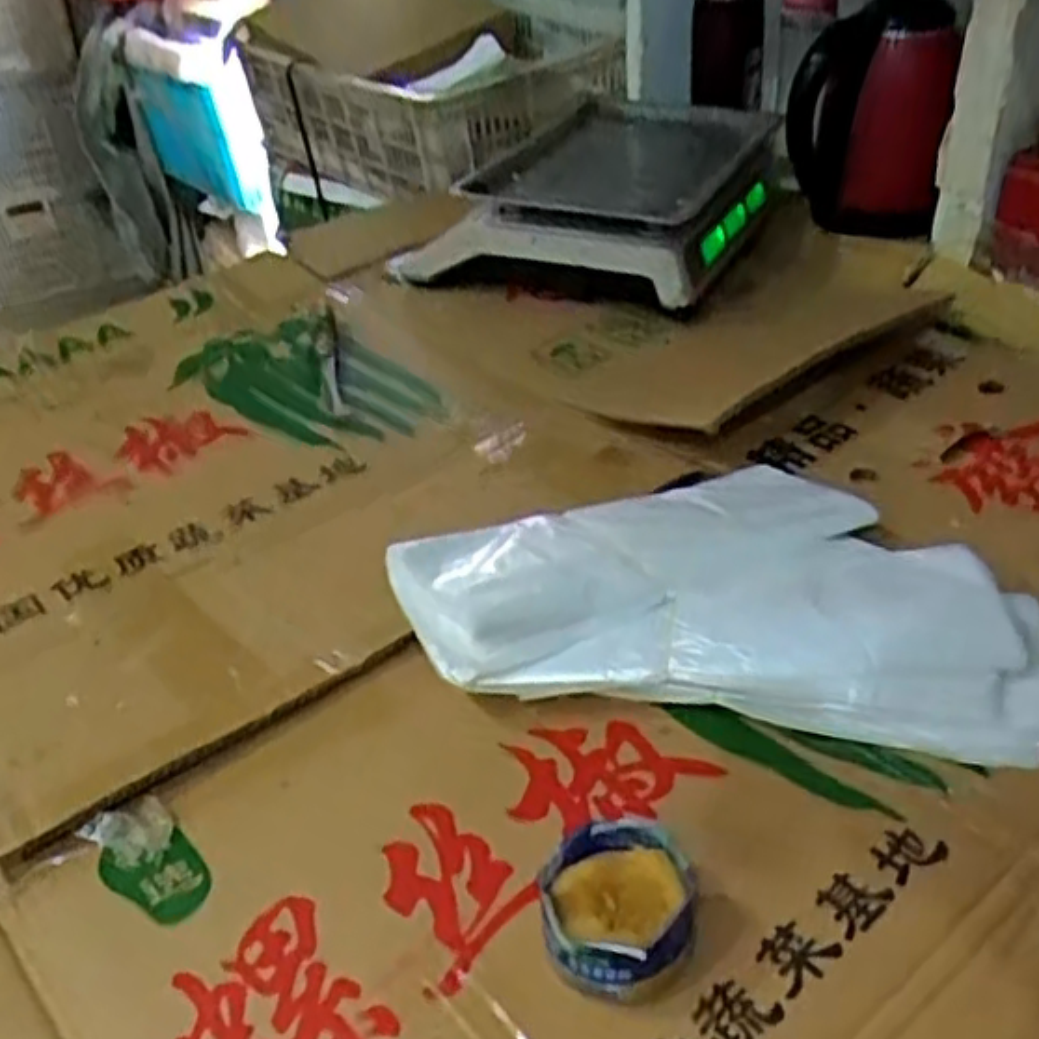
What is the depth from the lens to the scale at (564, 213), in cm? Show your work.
Edges: (387, 267), (777, 120)
Actual span parallel to the image plane ≈ 43.9 cm
Span in the image = sqrt((777 - 387)^2 + (267 - 120)^2) = 417 px
Focal length ≈ 1080 px
Distance from the camera = focal length * actual span / span in the image = 1080 * 43.9 / 417 = 113.7 cm
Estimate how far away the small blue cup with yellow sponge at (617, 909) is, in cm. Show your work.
Edges: (620, 818), (619, 1000)
Actual span parallel to the image plane ≈ 8.4 cm
Span in the image = sqrt((620 - 619)^2 + (1000 - 818)^2) = 182 px
Distance from the camera = focal length * actual span / span in the image = 1080 * 8.4 / 182 = 49.8 cm
